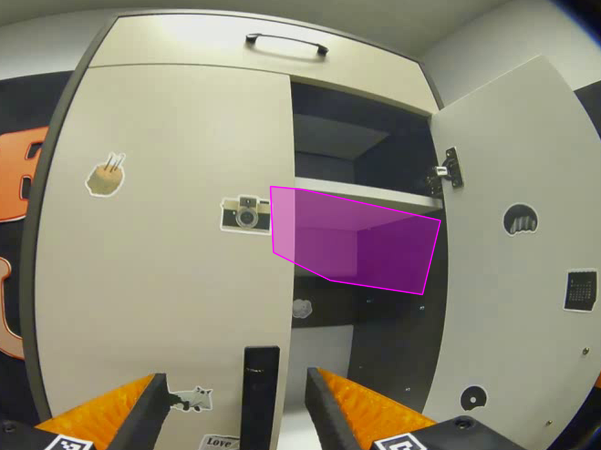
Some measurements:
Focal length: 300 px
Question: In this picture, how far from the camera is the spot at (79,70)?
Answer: ~23.8 centimeters

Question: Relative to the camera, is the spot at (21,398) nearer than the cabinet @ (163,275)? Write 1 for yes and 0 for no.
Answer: 0

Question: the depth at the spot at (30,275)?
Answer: ~18.5 centimeters

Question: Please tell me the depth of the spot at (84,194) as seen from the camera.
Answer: ~22.1 centimeters

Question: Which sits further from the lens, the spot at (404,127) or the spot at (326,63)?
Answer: The spot at (404,127)

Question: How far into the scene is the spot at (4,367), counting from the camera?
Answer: ~39.0 centimeters

